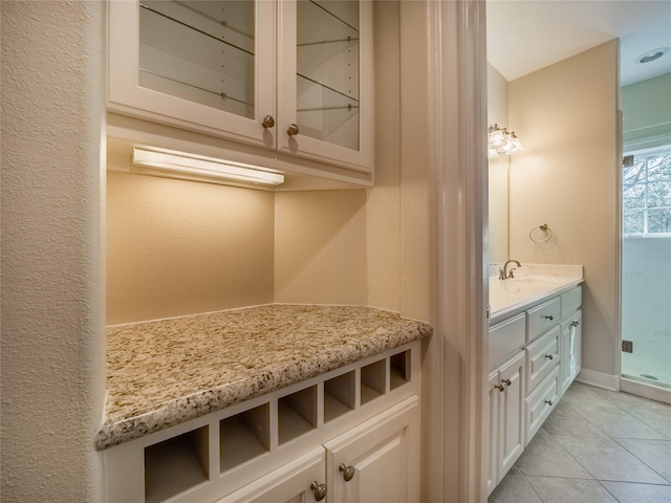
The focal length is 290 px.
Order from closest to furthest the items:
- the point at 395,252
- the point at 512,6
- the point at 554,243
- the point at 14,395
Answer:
the point at 14,395
the point at 395,252
the point at 512,6
the point at 554,243

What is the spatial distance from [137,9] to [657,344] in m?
3.55

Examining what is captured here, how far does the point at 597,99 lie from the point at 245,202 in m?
2.71

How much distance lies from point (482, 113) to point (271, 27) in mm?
632

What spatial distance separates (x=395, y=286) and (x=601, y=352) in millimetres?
2227

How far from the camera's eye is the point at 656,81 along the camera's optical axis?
7.77ft

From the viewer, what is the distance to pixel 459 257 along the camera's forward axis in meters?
0.82

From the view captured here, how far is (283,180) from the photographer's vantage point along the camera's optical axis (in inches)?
39.2

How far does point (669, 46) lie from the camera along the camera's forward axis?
2.06m

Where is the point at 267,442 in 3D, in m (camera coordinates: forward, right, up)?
(0.56, -0.13, -0.37)

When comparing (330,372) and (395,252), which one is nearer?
(330,372)

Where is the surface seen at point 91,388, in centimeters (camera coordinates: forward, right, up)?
(37, -31, -17)

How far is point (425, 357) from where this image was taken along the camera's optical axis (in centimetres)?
87

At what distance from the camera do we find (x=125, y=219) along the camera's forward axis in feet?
2.71

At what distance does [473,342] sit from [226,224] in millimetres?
875

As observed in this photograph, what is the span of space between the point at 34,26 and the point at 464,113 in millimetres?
871

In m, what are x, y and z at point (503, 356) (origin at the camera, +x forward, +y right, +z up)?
(1.13, 0.66, -0.41)

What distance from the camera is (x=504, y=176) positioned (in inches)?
99.7

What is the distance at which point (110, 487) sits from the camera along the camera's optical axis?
41 cm

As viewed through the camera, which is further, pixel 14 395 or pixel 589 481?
pixel 589 481

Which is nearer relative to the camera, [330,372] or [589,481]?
[330,372]

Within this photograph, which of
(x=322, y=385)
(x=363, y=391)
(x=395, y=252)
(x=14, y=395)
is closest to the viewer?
(x=14, y=395)

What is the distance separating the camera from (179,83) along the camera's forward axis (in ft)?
2.23
